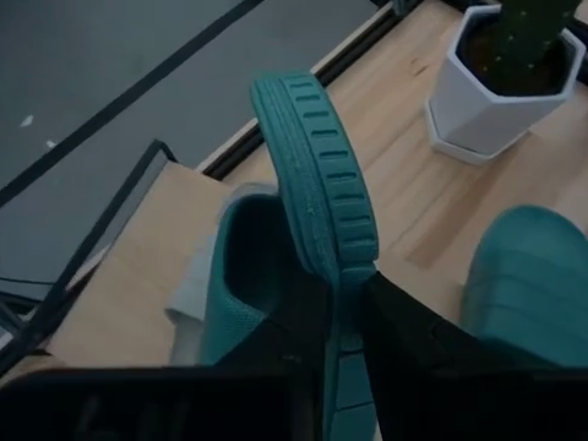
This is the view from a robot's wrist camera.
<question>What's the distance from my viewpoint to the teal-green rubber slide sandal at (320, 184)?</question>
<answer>I'd estimate 0.099 metres.</answer>
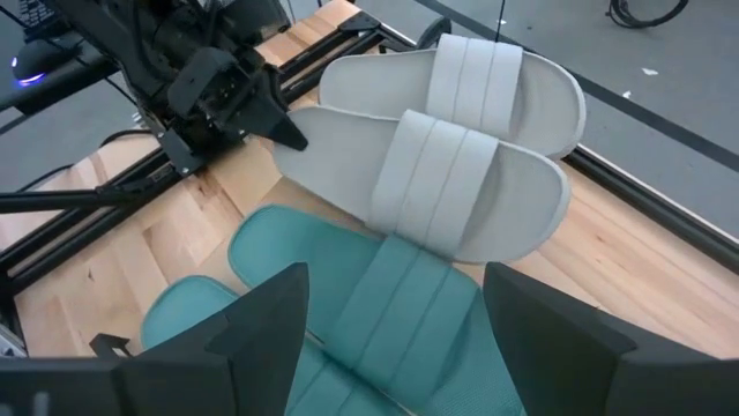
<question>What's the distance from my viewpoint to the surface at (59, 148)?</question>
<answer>I'd estimate 1.967 metres.</answer>
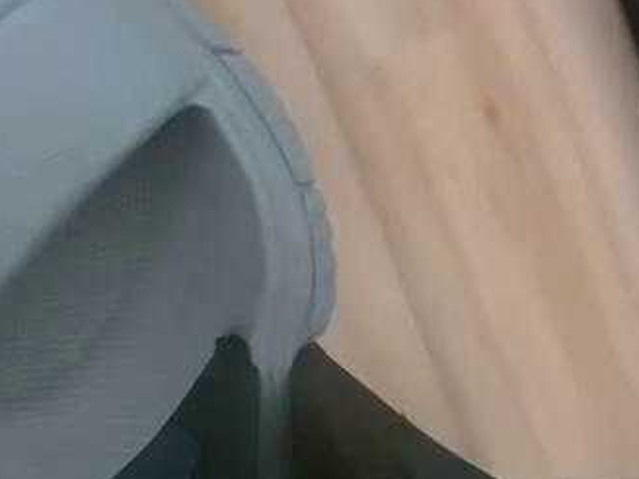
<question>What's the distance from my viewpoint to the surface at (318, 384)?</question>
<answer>I'd estimate 0.087 metres.</answer>
